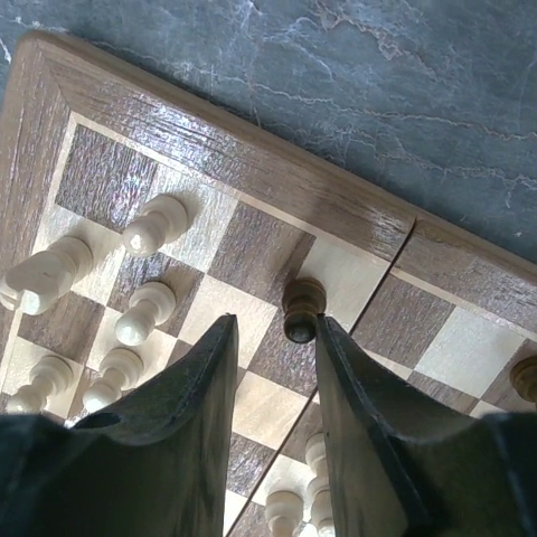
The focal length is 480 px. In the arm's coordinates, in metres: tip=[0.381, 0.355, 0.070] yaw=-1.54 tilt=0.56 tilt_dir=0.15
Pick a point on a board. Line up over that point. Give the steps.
Board: pixel (111, 140)
Where the gripper would land: (280, 298)
Offset right in the picture ≈ -0.057 m
Offset up in the picture ≈ 0.054 m
Picture right, in the arm's axes = (cos(yaw), sin(yaw)) = (cos(-1.54), sin(-1.54)) = (0.031, -1.000)
Picture up, in the arm's axes = (-sin(yaw), cos(yaw)) = (1.000, 0.031)
Move = offset right · picture right + offset up · picture up = -0.057 · (0.031, -1.000) + 0.054 · (1.000, 0.031) = (0.052, 0.059) m
New position = tip + move = (0.381, 0.355) + (0.052, 0.059) = (0.433, 0.414) m
Distance to move = √(0.052² + 0.059²) = 0.079 m
Already lined up (within 0.02 m)? 0.079 ≥ 0.02, so no
